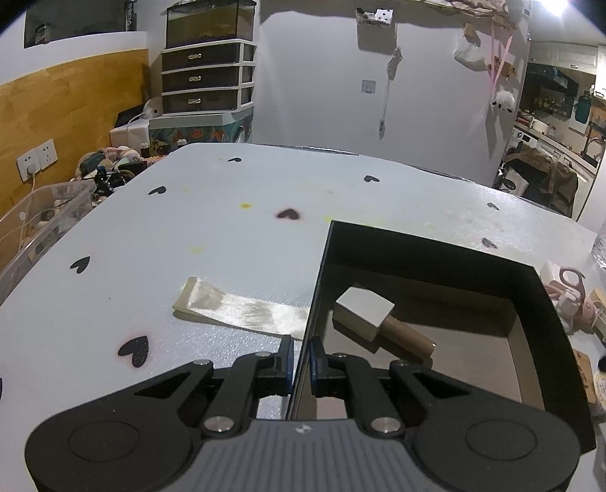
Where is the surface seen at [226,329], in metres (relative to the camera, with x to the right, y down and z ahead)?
(-0.060, 0.042, 0.216)

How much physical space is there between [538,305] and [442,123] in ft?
3.536

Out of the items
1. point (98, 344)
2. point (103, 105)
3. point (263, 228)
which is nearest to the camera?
point (98, 344)

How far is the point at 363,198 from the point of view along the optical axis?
1.315ft

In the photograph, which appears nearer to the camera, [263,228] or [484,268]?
[484,268]

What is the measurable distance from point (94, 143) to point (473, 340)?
126.9 centimetres

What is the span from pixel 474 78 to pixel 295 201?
1063 millimetres

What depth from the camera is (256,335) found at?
0.701ft

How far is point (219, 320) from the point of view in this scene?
217 mm

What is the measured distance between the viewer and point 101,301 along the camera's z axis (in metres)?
0.222

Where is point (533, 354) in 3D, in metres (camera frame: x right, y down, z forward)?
(0.199, 0.067, 0.176)

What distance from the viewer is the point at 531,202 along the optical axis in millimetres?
511

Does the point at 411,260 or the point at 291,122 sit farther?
the point at 291,122

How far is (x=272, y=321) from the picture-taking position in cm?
22.3

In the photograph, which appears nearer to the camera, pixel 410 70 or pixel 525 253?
pixel 525 253

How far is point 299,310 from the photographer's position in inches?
9.21

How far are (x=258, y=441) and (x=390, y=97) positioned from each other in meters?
1.213

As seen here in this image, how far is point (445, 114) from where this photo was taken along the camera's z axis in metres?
0.913

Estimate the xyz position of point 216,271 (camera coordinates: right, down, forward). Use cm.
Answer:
(-8.3, -0.4, 26.4)

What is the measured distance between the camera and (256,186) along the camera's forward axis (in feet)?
1.332

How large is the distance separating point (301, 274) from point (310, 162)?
0.307 m

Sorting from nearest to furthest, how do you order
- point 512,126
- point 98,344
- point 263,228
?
point 98,344 < point 263,228 < point 512,126

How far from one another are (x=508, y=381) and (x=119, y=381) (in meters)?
0.316
